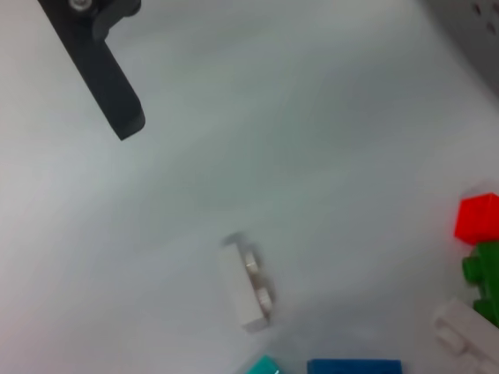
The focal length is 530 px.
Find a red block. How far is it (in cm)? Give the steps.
Pixel: (478, 214)
Edges: (476, 197), (476, 243)
Size in pixels = 243 - 197 = 46 px
Real size ≈ 1.7 cm
Depth = focal length × real size / size in pixels = 530 × 1.7 / 46 = 19.6 cm
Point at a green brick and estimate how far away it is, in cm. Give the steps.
Pixel: (480, 267)
Edges: (480, 243), (480, 314)
Size in pixels = 314 - 243 = 71 px
Real size ≈ 2.5 cm
Depth = focal length × real size / size in pixels = 530 × 2.5 / 71 = 18.7 cm
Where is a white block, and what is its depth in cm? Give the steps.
Pixel: (250, 316)
Edges: (224, 246), (256, 329)
Size in pixels = √((256 - 224)² + (329 - 246)²) = 89 px
Real size ≈ 3.5 cm
Depth = focal length × real size / size in pixels = 530 × 3.5 / 89 = 20.8 cm
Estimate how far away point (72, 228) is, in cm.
25.2
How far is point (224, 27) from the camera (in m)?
0.282
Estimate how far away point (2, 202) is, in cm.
26.8
